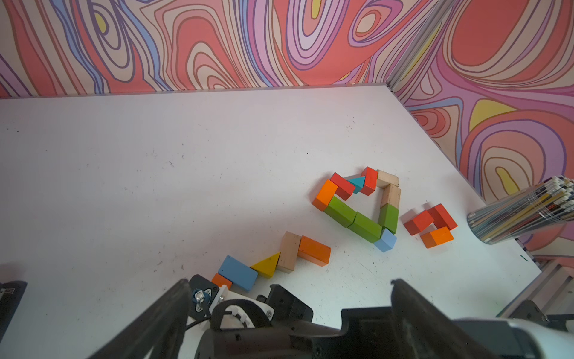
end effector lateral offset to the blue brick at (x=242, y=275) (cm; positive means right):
-7.3
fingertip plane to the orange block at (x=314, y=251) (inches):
8.2
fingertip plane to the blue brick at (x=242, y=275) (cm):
15.7
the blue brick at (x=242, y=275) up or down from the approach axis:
down
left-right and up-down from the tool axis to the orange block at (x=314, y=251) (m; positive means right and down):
[+0.048, +0.193]
